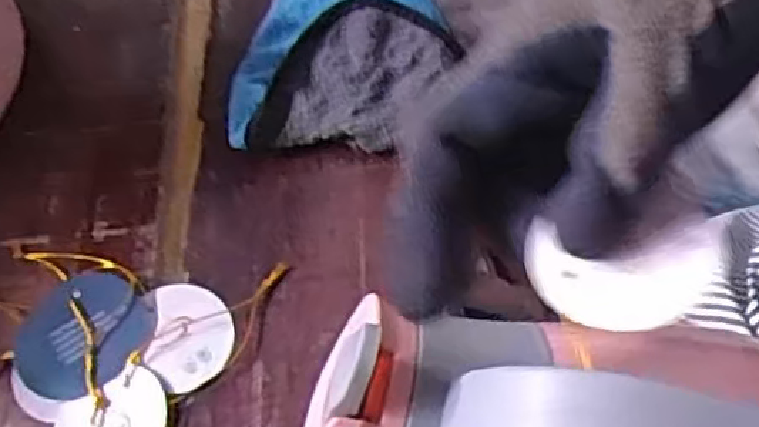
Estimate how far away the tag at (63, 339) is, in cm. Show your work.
Edge pixels: (131, 283), (27, 390)
True span ≈ 6.8 cm
Span in the image = sqrt((131 - 27)^2 + (390 - 283)^2) = 149 px
Focal length ≈ 870 px
Distance = focal length * true span / span in the image = 870 * 6.8 / 149 = 39.7 cm
